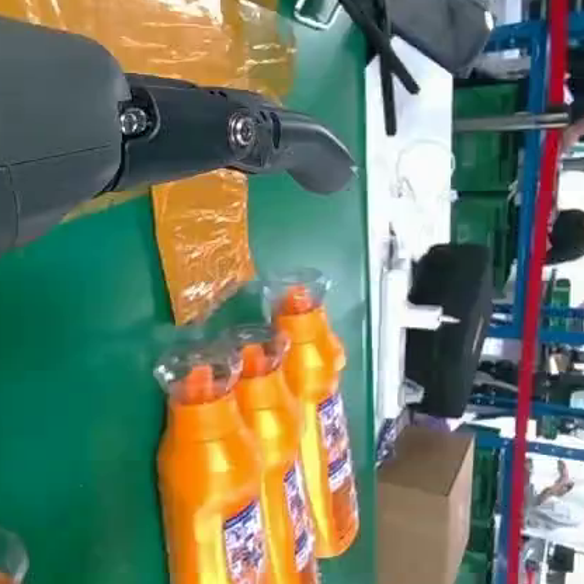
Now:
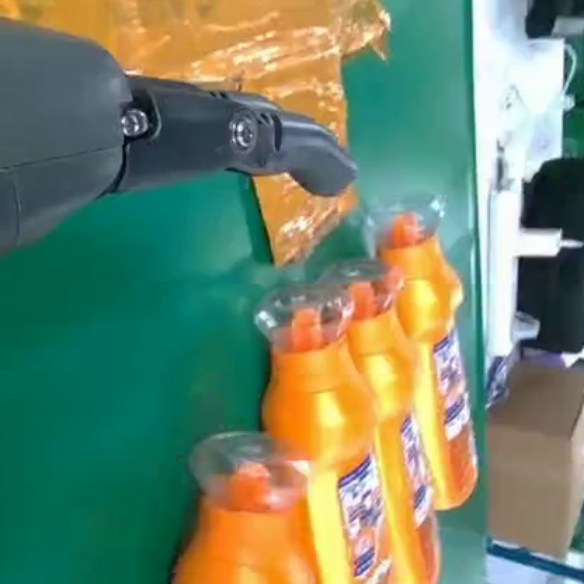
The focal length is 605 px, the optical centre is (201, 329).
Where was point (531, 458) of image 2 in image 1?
[414, 514]
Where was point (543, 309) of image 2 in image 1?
[427, 377]
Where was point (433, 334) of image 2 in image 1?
[318, 394]
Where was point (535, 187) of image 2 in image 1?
[422, 267]
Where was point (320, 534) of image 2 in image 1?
[205, 572]
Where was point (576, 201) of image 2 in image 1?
[454, 281]
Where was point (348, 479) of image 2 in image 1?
[232, 522]
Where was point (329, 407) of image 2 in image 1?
[217, 455]
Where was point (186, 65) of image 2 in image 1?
hidden
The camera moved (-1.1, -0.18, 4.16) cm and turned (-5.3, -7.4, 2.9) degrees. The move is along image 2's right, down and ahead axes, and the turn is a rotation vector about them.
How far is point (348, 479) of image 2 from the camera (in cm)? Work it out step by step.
Match in image 1: (232, 522)
Lens distortion: small
Corrected for the turn = (232, 522) rotated by (5.3, 7.4, -2.9) degrees = (318, 461)
Shift in x = 318 − 348 = -30 px
Pixels from centre = 318 − 201 = 117 px
Depth = (focal length × move right − pixels from centre × move ahead) / shift = (605 × (-1.1) − 117 × 4.16) / (-30) = (-665.5 − 486.72) / (-30) = -1152.22 / (-30) = 38.4 cm
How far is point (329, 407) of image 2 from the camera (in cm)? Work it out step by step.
Match in image 1: (217, 455)
Lens distortion: small
Corrected for the turn = (217, 455) rotated by (5.3, 7.4, -2.9) degrees = (300, 396)
Shift in x = 300 − 329 = -29 px
Pixels from centre = 300 − 201 = 99 px
Depth = (focal length × move right − pixels from centre × move ahead) / shift = (605 × (-1.1) − 99 × 4.16) / (-29) = (-665.5 − 411.84) / (-29) = -1077.34 / (-29) = 37.1 cm
